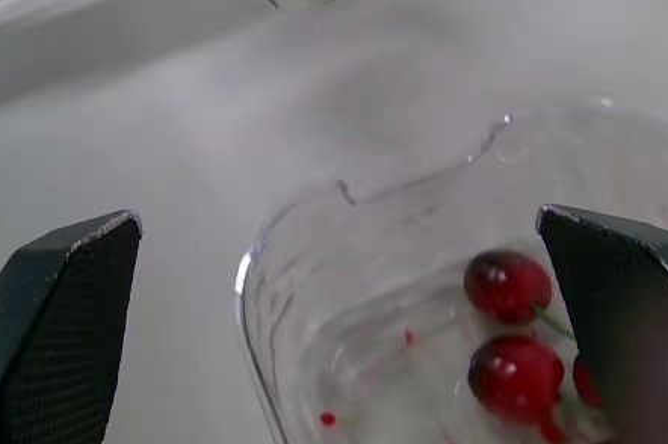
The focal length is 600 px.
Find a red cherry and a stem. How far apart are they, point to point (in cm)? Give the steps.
Red cherry: at (507, 284), depth ≈ 21.0 cm
Stem: at (544, 314), depth ≈ 21.3 cm
Offset across the image ≈ 1.9 cm
Depth offset = 21.3 - 21.0 = 0.3 cm
Straight-line distance = √(offset across the image² + depth offset²) = √(1.9² + 0.3²) = 1.9 cm
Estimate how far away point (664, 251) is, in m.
0.073
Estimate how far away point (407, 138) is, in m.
0.281
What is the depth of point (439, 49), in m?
0.312
